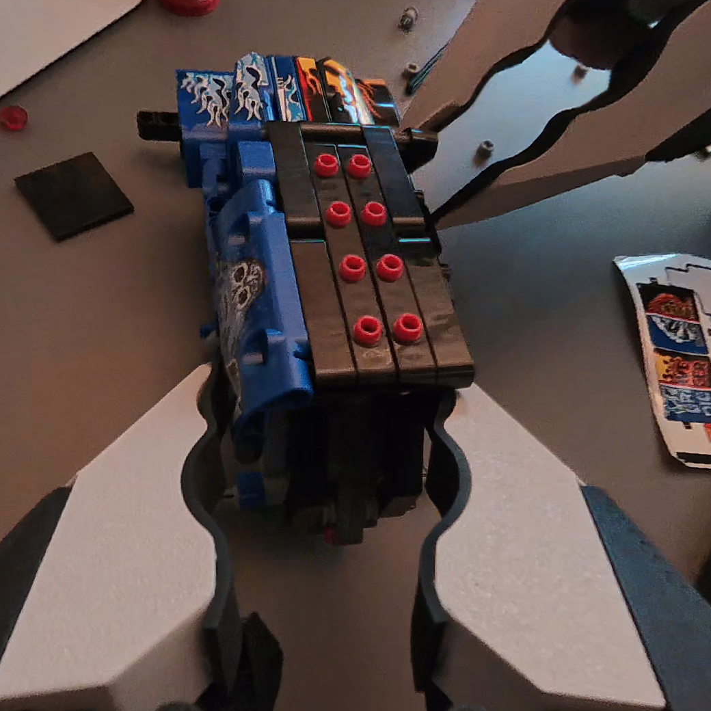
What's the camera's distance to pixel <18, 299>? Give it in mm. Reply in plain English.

The depth of pixel <18, 299> is 192 mm.

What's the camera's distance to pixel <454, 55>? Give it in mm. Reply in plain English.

The depth of pixel <454, 55> is 168 mm.

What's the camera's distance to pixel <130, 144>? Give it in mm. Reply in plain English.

The depth of pixel <130, 144> is 239 mm.

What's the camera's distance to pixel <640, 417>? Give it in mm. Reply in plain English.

The depth of pixel <640, 417> is 229 mm.

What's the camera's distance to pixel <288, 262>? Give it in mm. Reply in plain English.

The depth of pixel <288, 262> is 117 mm.

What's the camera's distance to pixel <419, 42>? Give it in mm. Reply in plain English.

The depth of pixel <419, 42> is 320 mm.

